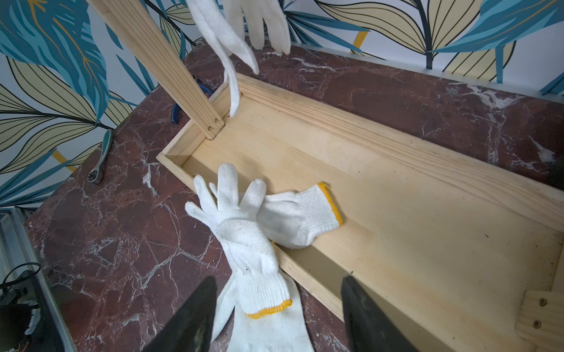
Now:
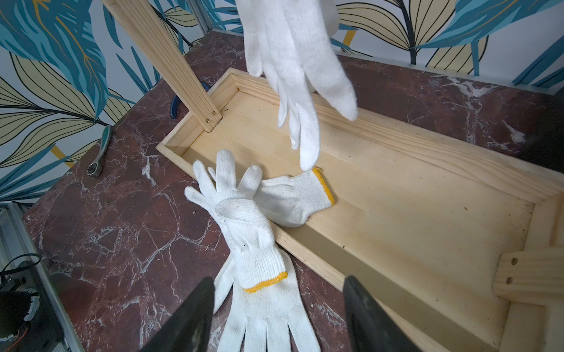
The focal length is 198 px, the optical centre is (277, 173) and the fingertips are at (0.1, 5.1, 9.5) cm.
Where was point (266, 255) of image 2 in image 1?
[269, 281]
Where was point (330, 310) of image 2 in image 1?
[336, 341]
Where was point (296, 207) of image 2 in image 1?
[301, 228]
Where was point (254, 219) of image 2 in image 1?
[257, 244]
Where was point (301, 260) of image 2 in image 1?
[307, 289]
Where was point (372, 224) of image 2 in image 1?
[383, 248]
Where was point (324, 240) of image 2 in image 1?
[331, 264]
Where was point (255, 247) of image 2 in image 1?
[257, 273]
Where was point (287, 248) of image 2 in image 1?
[292, 276]
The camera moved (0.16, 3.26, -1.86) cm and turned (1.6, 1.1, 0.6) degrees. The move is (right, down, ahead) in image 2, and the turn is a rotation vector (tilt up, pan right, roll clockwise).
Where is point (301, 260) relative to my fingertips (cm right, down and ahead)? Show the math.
Match in image 1: (307, 289)
Lens distortion: small
Corrected for the turn = (307, 289) rotated by (-1.6, -1.1, -0.6) degrees = (305, 296)
Shift in y = 296 - 260 = 36 px
Pixels from centre = 296 - 173 = 123 px
Depth = (focal length * move down - pixels from centre * move ahead) / shift = (198 * 3.26 - 123 * (-1.86)) / 36 = (645.48 - (-228.78)) / 36 = 874.26 / 36 = 24.3 cm
Right of the camera ≈ 3.0 cm
Down from the camera ≈ 9.9 cm
From the fingertips = (right, down, depth) - fingertips = (3.0, 9.9, 24.3) - (0.1, 5.1, 9.5) = (2.9, 4.8, 14.8) cm
If I closed now, would that point be between the fingertips? no
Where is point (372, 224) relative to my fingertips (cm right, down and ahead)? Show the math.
Match in image 1: (383, 248)
Lens distortion: small, but non-square pixels can throw off triangulation
Depth ≈ 28.9 cm
Right of the camera ≈ 13.9 cm
Down from the camera ≈ 7.0 cm
From the fingertips = (right, down, depth) - fingertips = (13.9, 7.0, 28.9) - (0.1, 5.1, 9.5) = (13.8, 1.9, 19.4) cm
If I closed now, would that point be between the fingertips? no
